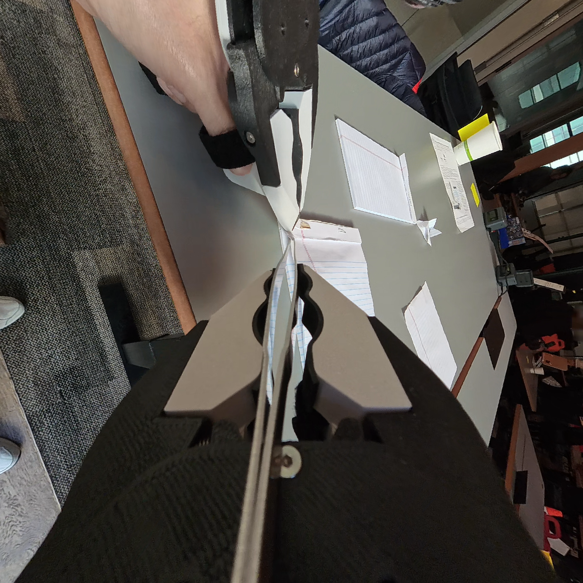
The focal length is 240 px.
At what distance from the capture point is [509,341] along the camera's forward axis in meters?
0.838

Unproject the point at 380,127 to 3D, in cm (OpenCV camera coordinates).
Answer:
(15.9, -29.4, 43.9)

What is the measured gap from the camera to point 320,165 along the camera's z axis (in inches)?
11.66

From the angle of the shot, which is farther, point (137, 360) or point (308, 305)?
point (137, 360)

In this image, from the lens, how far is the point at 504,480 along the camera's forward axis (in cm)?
148.5

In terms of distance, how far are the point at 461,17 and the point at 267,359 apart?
3.682m

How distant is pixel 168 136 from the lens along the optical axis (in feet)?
0.587

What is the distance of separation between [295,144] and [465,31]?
3.746 meters

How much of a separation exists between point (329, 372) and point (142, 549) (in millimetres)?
52

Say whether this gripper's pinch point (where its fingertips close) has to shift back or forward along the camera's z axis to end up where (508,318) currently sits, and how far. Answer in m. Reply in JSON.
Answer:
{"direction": "forward", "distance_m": 0.751}

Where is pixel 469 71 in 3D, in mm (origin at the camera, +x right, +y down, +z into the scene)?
(999, -1230, 1369)

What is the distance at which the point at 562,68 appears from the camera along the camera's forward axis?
12.478 ft

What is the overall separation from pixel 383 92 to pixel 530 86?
5.873 meters

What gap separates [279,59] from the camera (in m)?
0.122

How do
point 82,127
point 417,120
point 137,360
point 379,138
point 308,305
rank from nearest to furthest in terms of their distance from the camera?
point 308,305 → point 379,138 → point 417,120 → point 137,360 → point 82,127

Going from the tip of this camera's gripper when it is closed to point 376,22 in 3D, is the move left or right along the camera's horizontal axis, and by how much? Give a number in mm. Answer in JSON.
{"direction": "right", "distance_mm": 241}

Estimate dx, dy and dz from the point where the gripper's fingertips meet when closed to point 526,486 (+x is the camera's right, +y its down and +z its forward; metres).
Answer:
(1.422, 1.195, 1.328)

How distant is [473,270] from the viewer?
689 mm

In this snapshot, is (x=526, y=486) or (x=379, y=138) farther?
(x=526, y=486)

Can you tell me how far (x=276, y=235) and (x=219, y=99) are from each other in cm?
11.2

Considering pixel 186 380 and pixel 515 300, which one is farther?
pixel 515 300

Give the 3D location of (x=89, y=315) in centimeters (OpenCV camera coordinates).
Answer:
(-76.8, 9.3, 93.0)

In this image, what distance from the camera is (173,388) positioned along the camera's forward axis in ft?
0.226

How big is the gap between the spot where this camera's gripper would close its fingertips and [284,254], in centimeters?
5.9

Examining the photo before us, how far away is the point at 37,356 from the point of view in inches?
32.36

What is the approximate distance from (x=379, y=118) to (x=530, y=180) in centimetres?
485.5

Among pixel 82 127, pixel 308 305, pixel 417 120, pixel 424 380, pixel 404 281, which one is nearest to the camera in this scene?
pixel 424 380
